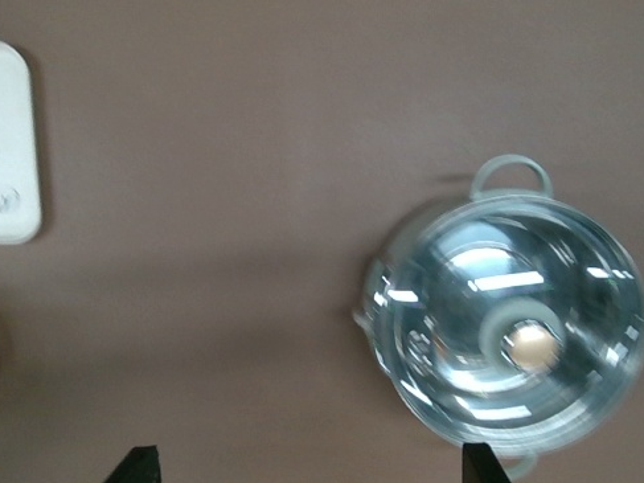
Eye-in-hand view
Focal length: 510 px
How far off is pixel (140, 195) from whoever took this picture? 59.6 cm
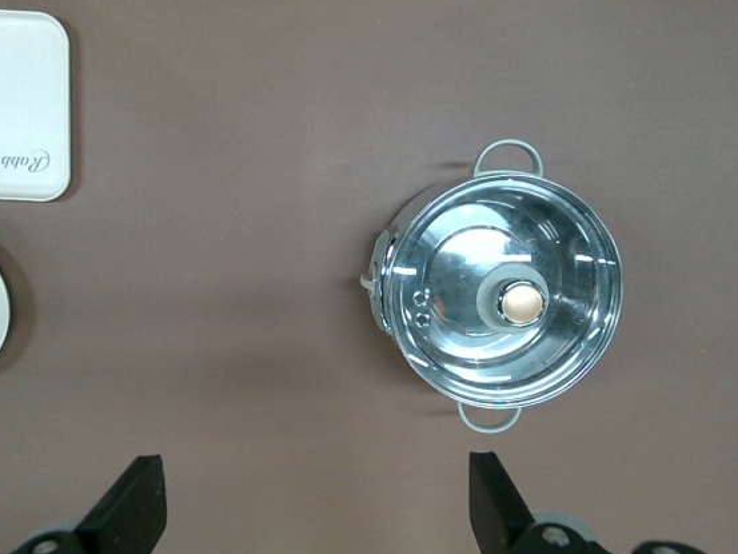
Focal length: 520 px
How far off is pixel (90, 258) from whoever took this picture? 63.2 cm
